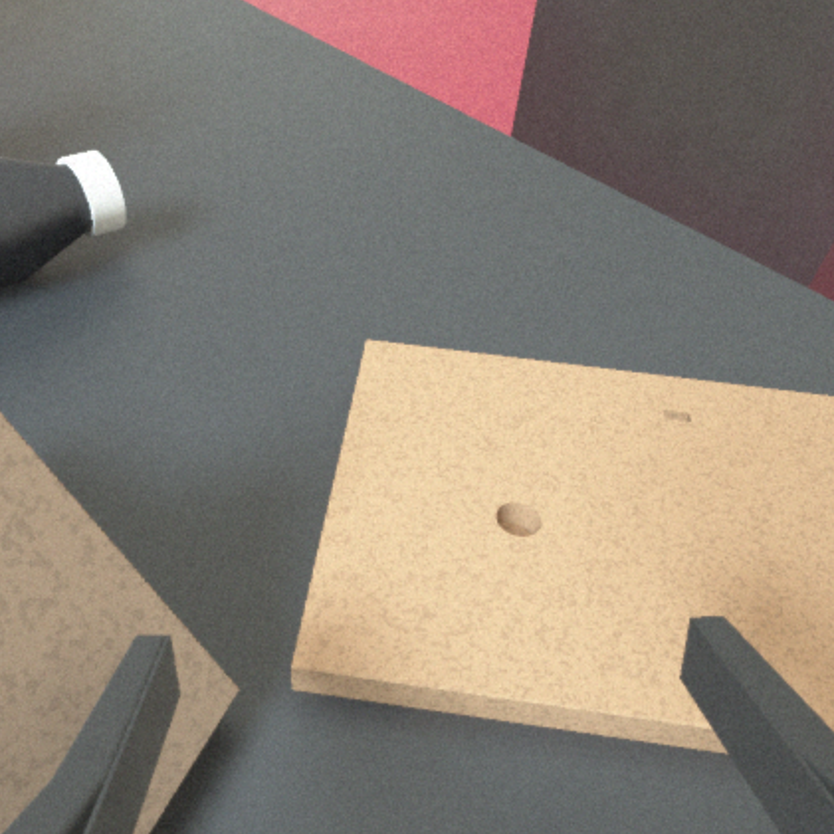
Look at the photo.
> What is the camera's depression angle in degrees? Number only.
40
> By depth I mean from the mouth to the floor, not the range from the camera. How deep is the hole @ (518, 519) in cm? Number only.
1
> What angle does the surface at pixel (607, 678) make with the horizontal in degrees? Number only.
0
